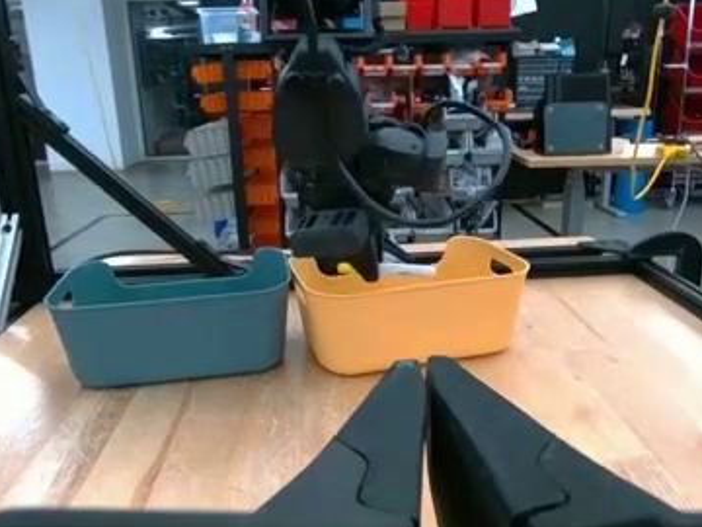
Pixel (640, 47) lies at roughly 3.68 meters from the camera.
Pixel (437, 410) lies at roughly 0.09 meters from the camera.
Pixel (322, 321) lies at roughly 0.54 meters from the camera.
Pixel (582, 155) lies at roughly 2.36 meters from the camera.
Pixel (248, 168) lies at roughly 2.82 meters from the camera.
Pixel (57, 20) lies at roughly 4.93 meters from the camera.
